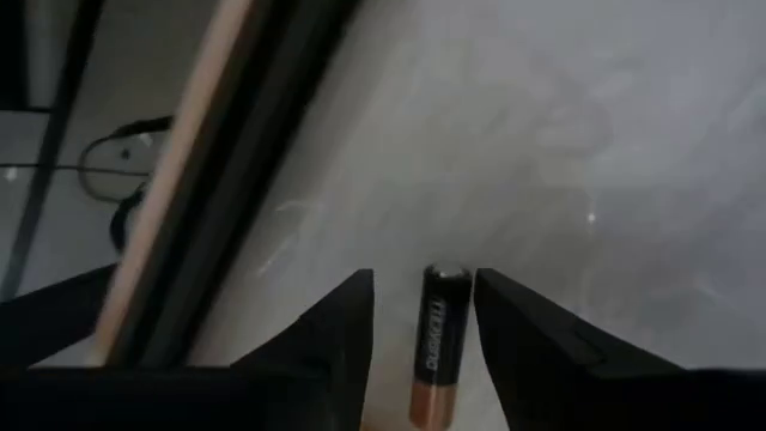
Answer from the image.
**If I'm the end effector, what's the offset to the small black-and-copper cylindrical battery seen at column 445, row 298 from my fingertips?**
right by 0.6 cm; down by 0.0 cm; back by 0.6 cm

